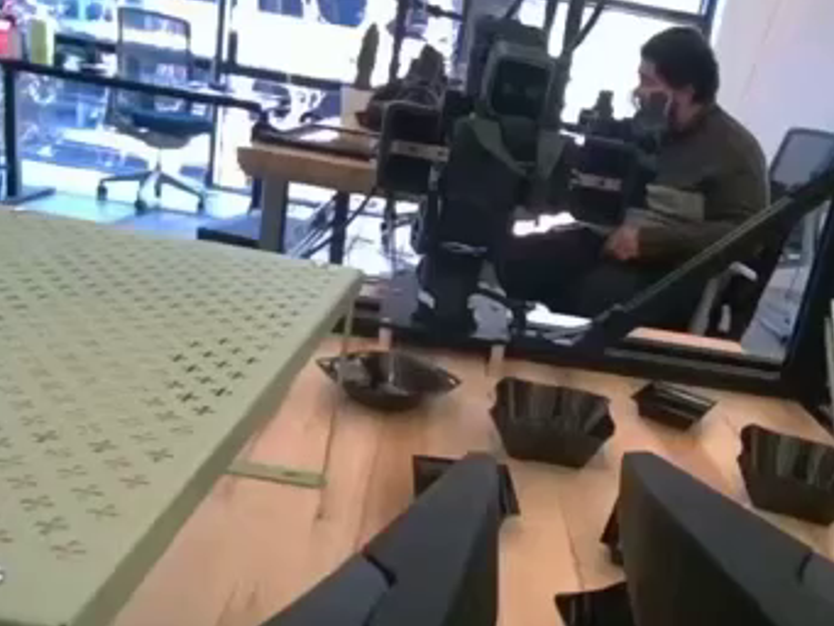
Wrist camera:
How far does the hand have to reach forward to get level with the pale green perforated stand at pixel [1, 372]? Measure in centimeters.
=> 13.3 cm more.
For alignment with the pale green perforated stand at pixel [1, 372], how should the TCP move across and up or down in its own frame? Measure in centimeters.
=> The sideways and vertical offset from the gripper's axis to the pale green perforated stand at pixel [1, 372] is 16.5 cm to the left and 3.4 cm down.
